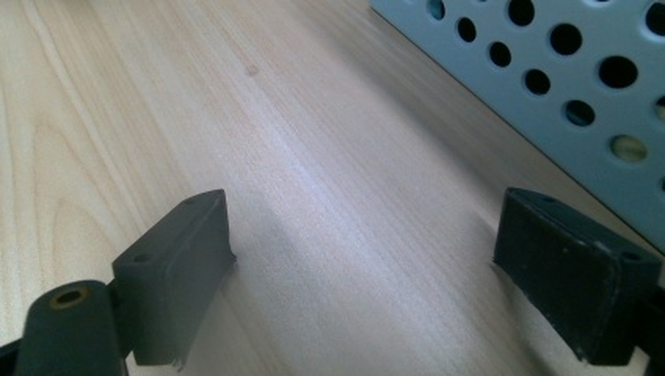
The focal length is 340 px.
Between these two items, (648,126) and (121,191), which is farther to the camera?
(121,191)

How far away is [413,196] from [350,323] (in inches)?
1.74

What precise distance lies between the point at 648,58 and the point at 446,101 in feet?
0.20

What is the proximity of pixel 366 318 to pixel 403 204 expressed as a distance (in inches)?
1.47

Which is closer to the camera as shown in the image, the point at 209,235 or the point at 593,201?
the point at 209,235

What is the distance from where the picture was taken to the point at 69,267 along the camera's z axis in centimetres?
10.1

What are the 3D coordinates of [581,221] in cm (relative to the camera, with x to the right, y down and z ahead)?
(5.1, 0.7, 7.0)

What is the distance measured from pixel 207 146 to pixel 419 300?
0.09m

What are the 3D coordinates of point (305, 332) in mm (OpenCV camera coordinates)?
(-7, 39, 91)

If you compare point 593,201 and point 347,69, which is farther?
point 347,69

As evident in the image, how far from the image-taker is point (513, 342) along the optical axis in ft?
0.29

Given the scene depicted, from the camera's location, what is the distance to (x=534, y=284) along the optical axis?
0.249 ft

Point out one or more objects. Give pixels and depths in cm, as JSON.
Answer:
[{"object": "basket wall", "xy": [549, 71], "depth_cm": 9.9}]

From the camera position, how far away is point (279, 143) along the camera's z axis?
122 millimetres

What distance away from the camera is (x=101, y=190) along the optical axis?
114 millimetres

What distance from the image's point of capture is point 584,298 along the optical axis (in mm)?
63

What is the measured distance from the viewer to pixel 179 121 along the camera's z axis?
128 millimetres

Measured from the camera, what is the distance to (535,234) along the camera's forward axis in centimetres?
7.4
